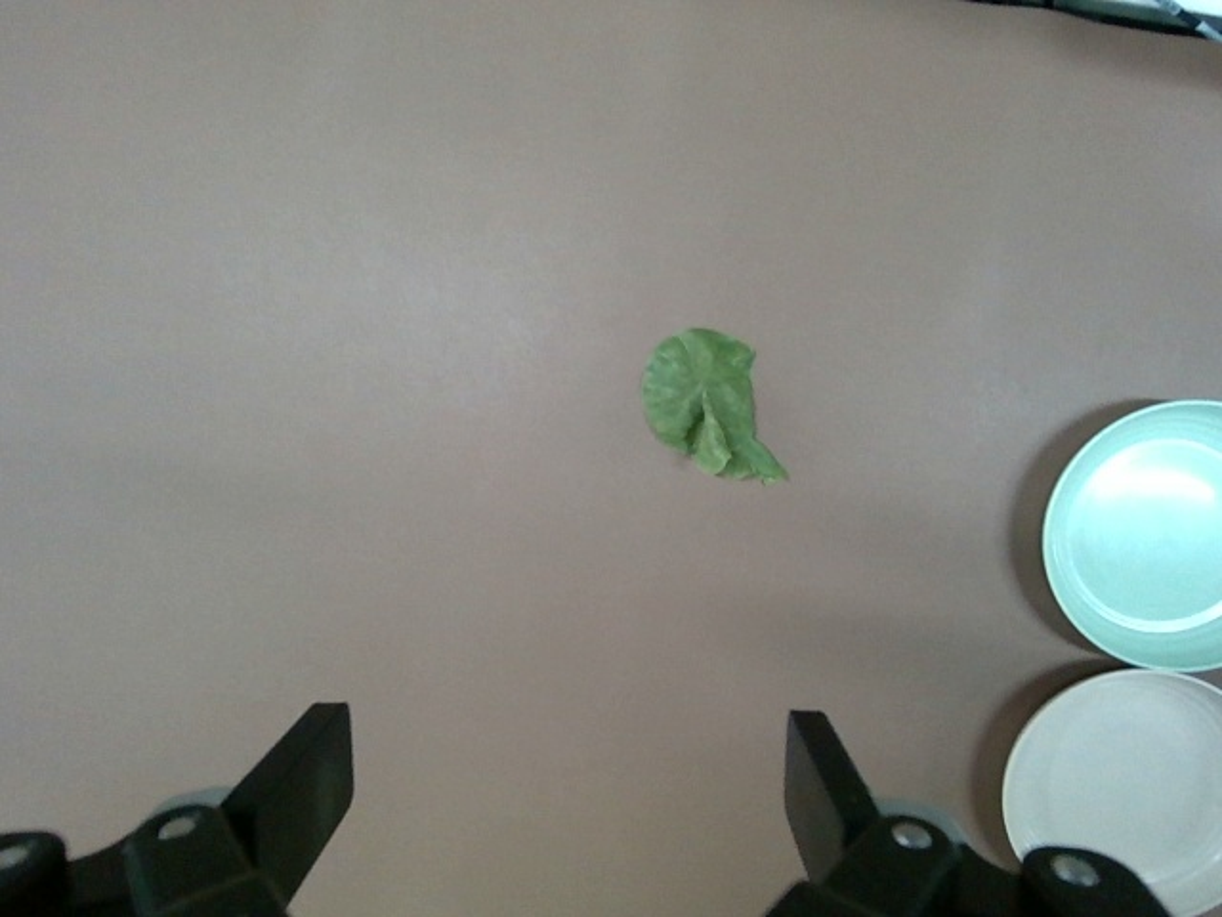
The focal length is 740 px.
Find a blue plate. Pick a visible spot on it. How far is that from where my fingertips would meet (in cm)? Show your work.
Where the fingertips would meet: at (570, 746), depth: about 16.4 cm
Blue plate: at (1135, 507), depth: about 54.2 cm
Ahead = object depth - fingertip depth = 54.2 - 16.4 = 37.8 cm
Right of the fingertips: about 39.3 cm
Down from the fingertips: about -3.2 cm
Total distance = sqrt(ahead^2 + right^2 + down^2) = sqrt(37.8^2 + 39.3^2 + (-3.2)^2) = 54.6 cm
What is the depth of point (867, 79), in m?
0.54
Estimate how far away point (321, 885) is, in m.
0.62
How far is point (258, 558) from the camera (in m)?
0.60
